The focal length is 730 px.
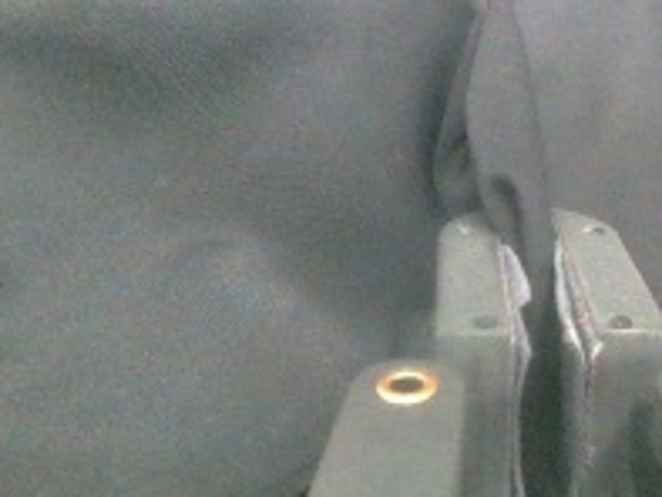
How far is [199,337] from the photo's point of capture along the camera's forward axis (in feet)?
0.383

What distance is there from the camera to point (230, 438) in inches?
4.19

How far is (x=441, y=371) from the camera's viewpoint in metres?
0.076

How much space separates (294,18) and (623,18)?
9.1 cm

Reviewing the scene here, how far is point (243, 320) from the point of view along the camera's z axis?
4.78 inches

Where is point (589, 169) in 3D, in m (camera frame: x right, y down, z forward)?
(0.061, -0.019, 0.165)

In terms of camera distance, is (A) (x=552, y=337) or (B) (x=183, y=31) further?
(B) (x=183, y=31)

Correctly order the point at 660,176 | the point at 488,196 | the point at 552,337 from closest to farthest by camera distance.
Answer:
the point at 552,337, the point at 488,196, the point at 660,176

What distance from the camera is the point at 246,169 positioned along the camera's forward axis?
0.139 m

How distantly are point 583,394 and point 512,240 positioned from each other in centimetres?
3.6

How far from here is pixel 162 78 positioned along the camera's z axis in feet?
0.463

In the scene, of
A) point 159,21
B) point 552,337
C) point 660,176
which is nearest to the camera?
point 552,337

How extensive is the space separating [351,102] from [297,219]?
0.030 meters

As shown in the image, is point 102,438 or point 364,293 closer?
point 102,438

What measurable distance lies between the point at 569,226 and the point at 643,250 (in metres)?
0.056

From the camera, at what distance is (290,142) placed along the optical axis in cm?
14.3

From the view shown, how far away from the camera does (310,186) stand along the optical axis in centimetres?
14.1

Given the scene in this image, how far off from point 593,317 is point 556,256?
0.082 ft

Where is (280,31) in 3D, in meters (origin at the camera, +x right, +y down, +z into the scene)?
(-0.010, -0.044, 0.151)

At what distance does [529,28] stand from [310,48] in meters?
0.061

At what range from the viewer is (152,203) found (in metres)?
0.133

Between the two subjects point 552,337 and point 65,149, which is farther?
point 65,149

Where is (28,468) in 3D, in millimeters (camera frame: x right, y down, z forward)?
(-44, 32, 117)
